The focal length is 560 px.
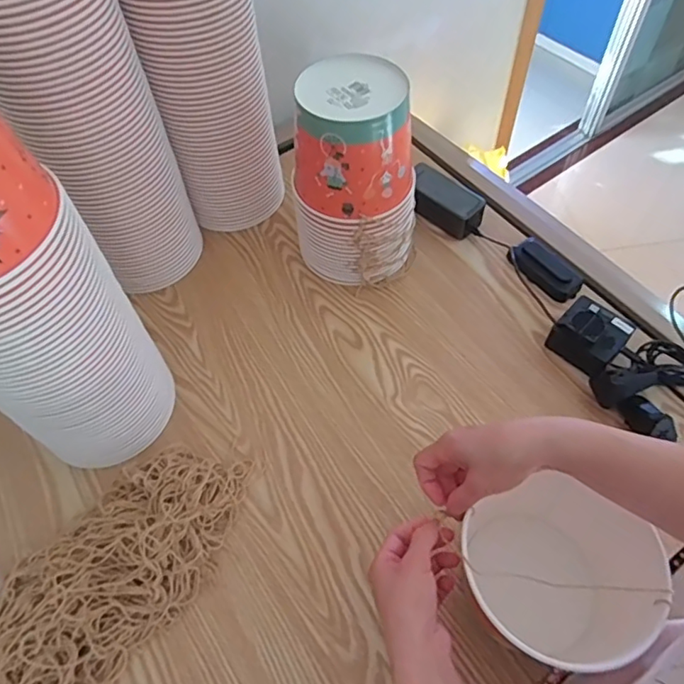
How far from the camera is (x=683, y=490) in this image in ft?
1.325

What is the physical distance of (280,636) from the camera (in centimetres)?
56.6

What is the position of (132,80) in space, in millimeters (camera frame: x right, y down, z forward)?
(-232, -290, 600)

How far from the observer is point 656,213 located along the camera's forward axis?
6.528 feet

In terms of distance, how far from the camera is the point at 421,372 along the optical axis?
715 mm

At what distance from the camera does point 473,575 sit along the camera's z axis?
46.6 centimetres

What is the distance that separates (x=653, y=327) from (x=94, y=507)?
73.1 cm

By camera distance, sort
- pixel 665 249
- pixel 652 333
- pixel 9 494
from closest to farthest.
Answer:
pixel 9 494 → pixel 652 333 → pixel 665 249

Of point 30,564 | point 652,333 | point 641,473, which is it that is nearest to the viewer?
point 641,473

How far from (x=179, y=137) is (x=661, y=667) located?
0.736 m

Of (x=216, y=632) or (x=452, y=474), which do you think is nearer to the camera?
(x=452, y=474)

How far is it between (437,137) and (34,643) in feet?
2.914

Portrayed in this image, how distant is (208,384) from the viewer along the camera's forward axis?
716 millimetres

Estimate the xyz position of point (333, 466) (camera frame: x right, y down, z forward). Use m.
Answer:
(-0.010, 0.143, 0.653)

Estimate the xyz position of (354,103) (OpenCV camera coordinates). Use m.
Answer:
(0.014, -0.270, 0.615)

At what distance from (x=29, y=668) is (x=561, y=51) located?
265.3 cm

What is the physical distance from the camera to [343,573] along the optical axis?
0.594 metres

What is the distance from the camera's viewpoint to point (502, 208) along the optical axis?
860 millimetres

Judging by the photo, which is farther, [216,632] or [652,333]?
[652,333]

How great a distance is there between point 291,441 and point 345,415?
0.072 metres

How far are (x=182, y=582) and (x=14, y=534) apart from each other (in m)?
0.212

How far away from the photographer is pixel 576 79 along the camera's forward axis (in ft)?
7.468

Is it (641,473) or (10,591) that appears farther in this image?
(10,591)
